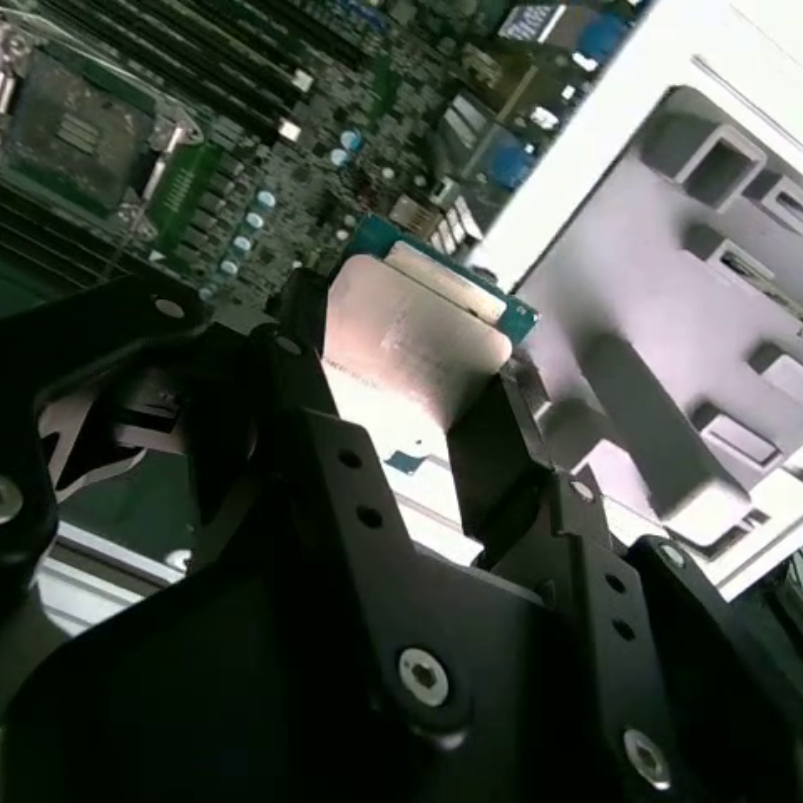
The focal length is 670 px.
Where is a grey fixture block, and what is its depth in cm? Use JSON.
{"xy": [701, 154], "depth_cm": 29.5}
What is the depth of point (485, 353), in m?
0.152
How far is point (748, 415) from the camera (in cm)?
40.2
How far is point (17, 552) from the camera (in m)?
0.062
